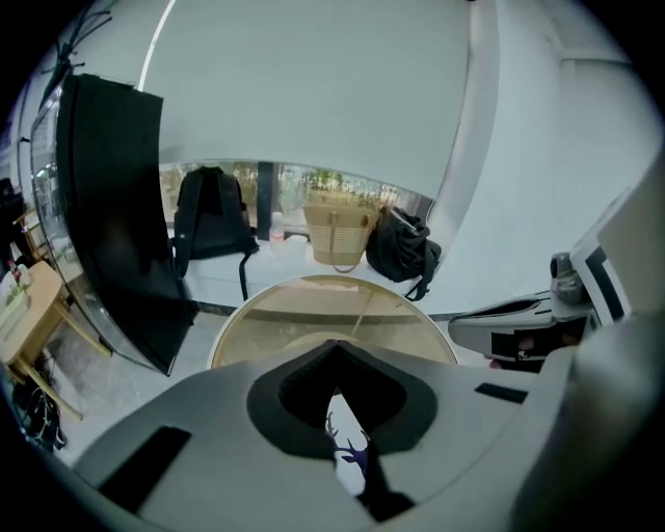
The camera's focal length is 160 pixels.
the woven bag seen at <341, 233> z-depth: 63.9 centimeters
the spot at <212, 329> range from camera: 67.0 centimeters
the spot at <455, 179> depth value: 61.8 centimeters
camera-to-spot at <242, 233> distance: 58.1 centimeters
